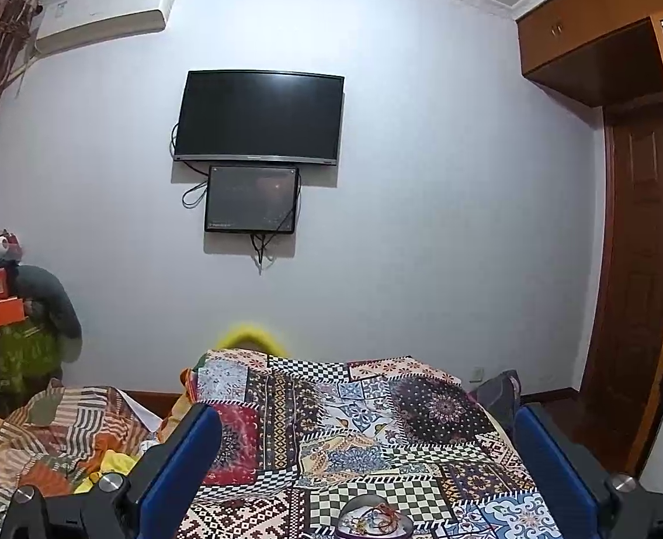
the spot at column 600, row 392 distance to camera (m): 1.67
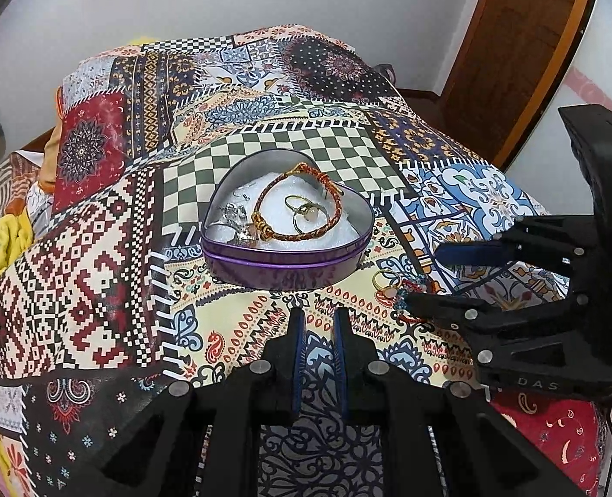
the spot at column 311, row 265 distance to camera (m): 0.14
